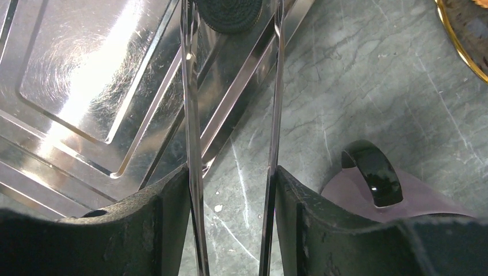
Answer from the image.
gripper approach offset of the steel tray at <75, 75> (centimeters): 9
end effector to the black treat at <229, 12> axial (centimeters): 9
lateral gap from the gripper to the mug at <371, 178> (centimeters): 7 right
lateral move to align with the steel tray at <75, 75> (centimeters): 13 left
